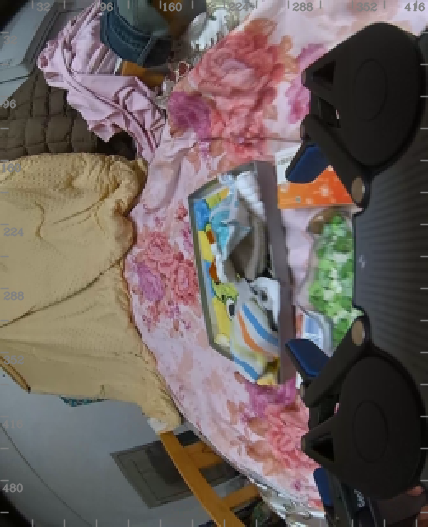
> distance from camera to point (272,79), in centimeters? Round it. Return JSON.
{"estimate_cm": 27}
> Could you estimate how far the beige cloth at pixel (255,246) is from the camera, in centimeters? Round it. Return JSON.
{"estimate_cm": 32}
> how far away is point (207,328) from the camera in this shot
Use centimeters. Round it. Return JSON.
{"estimate_cm": 57}
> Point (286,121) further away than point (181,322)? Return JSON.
{"estimate": false}
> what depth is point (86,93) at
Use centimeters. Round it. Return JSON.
{"estimate_cm": 43}
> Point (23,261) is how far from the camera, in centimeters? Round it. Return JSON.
{"estimate_cm": 83}
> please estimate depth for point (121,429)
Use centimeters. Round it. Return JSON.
{"estimate_cm": 121}
